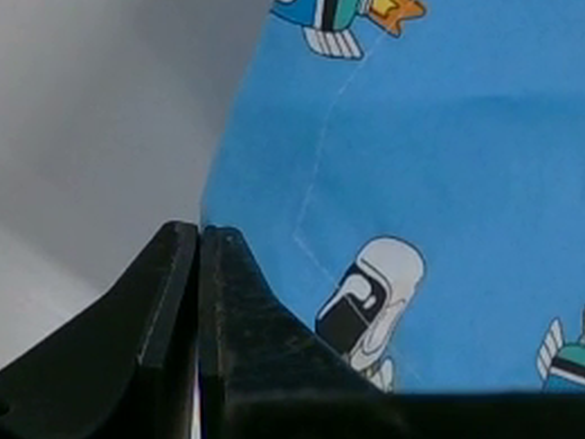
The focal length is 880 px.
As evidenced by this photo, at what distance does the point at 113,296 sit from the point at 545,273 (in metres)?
0.178

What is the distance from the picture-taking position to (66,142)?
22.9cm

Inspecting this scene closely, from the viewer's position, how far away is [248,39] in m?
0.239

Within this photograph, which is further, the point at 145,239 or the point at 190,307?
the point at 145,239

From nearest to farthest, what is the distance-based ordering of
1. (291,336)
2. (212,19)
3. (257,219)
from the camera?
(291,336), (257,219), (212,19)

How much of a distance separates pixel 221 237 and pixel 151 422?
0.168 feet

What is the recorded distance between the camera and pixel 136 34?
0.230 meters

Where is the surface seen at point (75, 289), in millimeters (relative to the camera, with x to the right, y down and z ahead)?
(-58, 18, 234)

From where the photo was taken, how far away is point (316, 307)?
0.710 feet

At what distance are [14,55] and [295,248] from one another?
89 millimetres

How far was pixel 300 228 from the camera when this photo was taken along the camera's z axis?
0.212 meters

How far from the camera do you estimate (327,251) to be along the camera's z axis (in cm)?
21.8

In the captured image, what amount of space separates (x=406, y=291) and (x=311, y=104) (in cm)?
5.8

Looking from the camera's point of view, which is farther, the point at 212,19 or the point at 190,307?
the point at 212,19

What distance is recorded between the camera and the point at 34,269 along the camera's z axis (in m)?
0.230

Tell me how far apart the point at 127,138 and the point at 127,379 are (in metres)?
0.157

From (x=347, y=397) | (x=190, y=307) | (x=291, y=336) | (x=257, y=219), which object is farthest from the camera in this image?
(x=257, y=219)

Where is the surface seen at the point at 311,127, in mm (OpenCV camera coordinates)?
(4, -22, 208)

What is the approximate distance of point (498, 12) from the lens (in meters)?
0.231

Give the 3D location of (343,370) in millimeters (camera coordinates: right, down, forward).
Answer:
(5, 14, 85)

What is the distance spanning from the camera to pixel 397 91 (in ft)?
0.725

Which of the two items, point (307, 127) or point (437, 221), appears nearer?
point (307, 127)

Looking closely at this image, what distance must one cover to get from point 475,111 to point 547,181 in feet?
0.112
